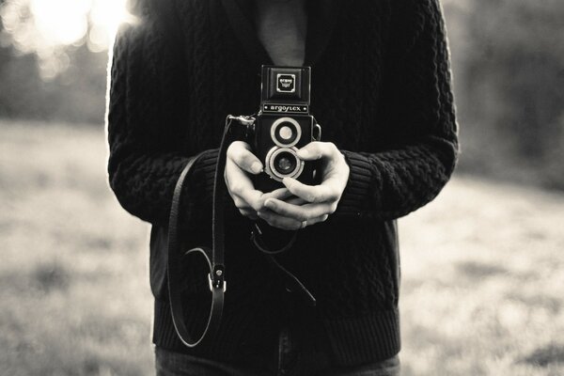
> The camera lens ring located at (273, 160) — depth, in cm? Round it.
Around 177 cm.
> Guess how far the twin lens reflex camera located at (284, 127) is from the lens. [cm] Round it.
Somewhere near 180 cm.
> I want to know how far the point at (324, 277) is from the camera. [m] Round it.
Approximately 1.90 m.
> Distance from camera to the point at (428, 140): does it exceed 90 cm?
yes
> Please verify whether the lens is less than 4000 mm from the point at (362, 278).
yes
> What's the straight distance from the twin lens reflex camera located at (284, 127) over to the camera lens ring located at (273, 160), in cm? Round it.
Close to 6 cm.
